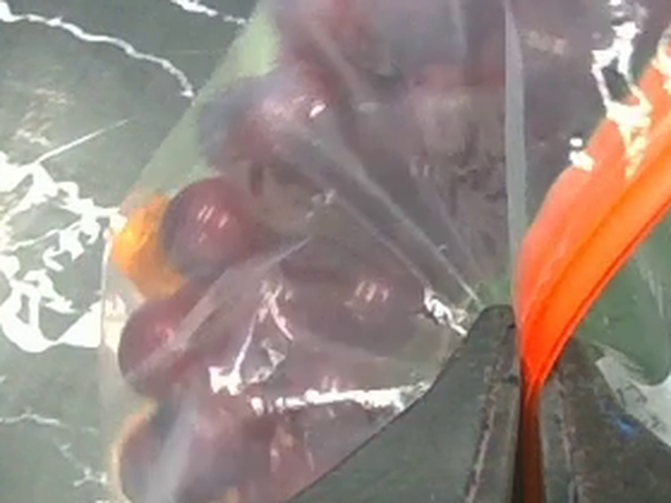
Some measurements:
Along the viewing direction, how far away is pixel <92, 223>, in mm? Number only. 355
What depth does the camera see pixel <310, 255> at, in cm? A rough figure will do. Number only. 18
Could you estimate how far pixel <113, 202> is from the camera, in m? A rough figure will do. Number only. 0.36
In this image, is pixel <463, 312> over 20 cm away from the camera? no
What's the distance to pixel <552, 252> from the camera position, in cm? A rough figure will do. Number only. 12
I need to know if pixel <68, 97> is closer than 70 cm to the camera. yes
